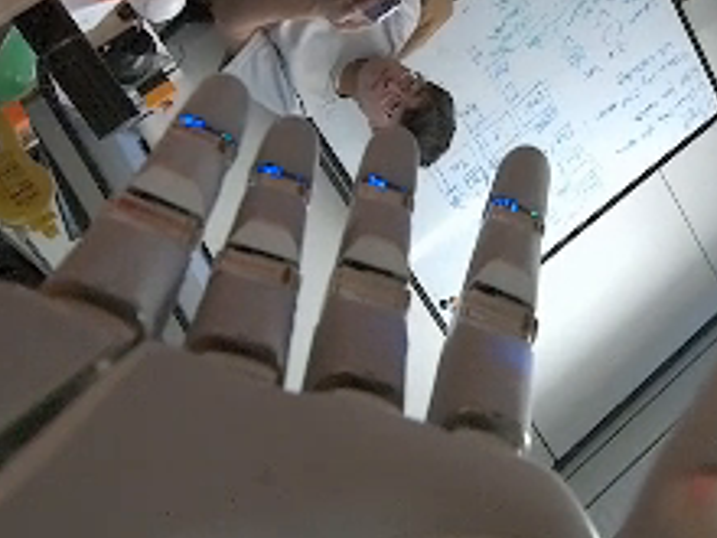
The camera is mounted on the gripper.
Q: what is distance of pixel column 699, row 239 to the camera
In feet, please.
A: 7.9
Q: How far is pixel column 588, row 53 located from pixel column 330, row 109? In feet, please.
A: 2.6
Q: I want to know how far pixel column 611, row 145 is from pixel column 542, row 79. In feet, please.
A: 1.0
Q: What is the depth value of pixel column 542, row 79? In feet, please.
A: 6.8
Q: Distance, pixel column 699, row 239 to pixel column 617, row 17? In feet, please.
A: 2.7
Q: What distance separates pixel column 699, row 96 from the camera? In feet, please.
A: 7.0
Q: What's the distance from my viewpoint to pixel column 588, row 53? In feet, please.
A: 6.8
